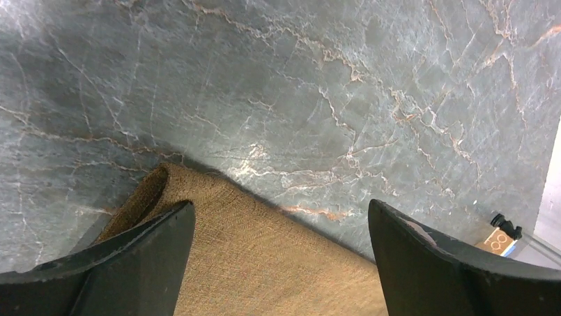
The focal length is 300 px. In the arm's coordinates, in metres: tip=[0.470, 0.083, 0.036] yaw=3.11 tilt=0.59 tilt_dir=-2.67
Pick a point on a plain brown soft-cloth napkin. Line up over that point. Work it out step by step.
Plain brown soft-cloth napkin: pixel (273, 282)
Where the gripper would land: (257, 180)
Error right in the picture ≈ 0.008 m
Error up in the picture ≈ -0.103 m
Picture right, in the arm's axes = (cos(yaw), sin(yaw)) = (cos(3.11), sin(3.11)) = (-1.000, 0.032)
Picture up, in the arm's axes = (-sin(yaw), cos(yaw)) = (-0.032, -1.000)
Move = error right × picture right + error up × picture up = 0.008 × (-1.000, 0.032) + (-0.103) × (-0.032, -1.000) = (-0.005, 0.103) m
Goal = tip + move = (0.470, 0.083) + (-0.005, 0.103) = (0.465, 0.186) m
Distance to move = √((-0.005)² + 0.103²) = 0.103 m
Lined up before the move (within 0.02 m)? 0.103 ≥ 0.02, so no
